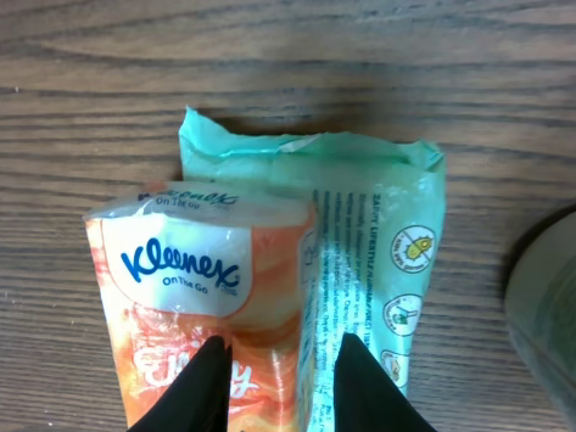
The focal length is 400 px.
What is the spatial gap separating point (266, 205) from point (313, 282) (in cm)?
2.6

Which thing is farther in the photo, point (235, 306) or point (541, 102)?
point (541, 102)

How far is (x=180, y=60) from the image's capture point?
0.124 m

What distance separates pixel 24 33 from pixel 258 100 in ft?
0.266

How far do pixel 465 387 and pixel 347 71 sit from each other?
0.120 m

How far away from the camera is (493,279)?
0.133 m

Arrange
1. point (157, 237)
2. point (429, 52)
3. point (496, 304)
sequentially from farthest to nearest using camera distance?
point (496, 304), point (429, 52), point (157, 237)

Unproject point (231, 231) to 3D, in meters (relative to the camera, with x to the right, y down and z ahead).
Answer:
(-0.012, 0.003, 0.085)

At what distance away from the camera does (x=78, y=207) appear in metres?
0.144

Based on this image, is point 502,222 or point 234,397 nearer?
point 234,397

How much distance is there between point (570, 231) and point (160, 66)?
0.132m

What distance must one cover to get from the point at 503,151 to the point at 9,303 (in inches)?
7.67

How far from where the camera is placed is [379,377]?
71mm

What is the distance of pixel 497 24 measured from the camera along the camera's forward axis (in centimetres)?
11.1

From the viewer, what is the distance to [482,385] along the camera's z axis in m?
0.146

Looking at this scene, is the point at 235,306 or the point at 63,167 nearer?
the point at 235,306

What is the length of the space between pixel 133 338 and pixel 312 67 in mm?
92

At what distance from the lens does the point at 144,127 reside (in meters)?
0.132

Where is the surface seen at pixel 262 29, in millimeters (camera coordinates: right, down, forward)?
(-8, -56, 118)

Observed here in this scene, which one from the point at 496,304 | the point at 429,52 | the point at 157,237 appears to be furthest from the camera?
the point at 496,304

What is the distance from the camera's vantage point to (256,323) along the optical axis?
0.091m

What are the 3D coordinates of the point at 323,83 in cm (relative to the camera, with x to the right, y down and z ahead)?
(1.1, -4.0, 12.1)

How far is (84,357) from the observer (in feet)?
0.540
